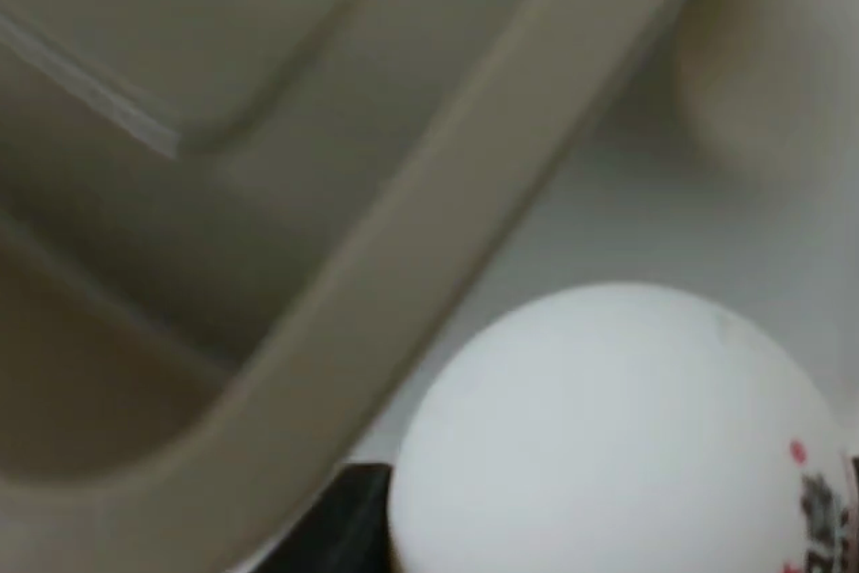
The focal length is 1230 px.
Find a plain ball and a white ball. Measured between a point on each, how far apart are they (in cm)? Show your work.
Plain ball: at (789, 38), depth ≈ 23.9 cm
White ball: at (626, 516), depth ≈ 8.8 cm
Offset across the image ≈ 6.9 cm
Depth offset = 23.9 - 8.8 = 15.1 cm
Total distance = sqrt(offset across the image^2 + depth offset^2) = sqrt(6.9^2 + 15.1^2) = 16.6 cm
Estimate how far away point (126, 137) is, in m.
0.22
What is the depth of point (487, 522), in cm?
9.1
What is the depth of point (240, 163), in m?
0.22
